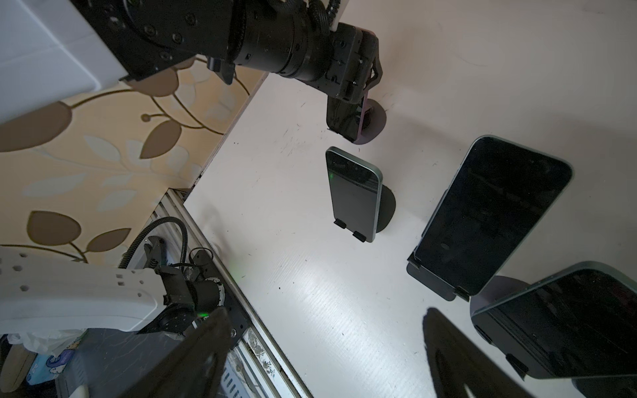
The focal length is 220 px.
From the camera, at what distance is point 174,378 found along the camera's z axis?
6.4 cm

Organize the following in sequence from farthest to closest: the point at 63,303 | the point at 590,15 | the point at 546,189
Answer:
the point at 590,15, the point at 63,303, the point at 546,189

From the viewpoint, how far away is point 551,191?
17.4cm

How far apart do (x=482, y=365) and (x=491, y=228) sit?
18.1cm

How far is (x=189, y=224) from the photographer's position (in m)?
0.541

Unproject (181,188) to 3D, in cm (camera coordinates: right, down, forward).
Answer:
(-40.8, -1.1, 62.8)

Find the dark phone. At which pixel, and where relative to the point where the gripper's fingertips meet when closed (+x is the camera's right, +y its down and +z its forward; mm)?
(344, 120), offset (31, -161, 273)

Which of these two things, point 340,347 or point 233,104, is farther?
point 233,104

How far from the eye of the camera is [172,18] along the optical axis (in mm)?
134

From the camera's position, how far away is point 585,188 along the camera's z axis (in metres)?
0.280

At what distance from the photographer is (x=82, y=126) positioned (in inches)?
16.47

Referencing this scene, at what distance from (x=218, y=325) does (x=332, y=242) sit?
1.024ft

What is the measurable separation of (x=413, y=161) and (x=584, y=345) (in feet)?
0.853

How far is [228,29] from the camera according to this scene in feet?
0.511

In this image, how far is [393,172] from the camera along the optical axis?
14.90 inches

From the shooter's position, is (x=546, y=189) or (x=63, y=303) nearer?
(x=546, y=189)

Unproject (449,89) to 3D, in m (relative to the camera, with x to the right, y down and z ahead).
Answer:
(0.204, -0.161, 0.372)

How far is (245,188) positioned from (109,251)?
42.0 centimetres
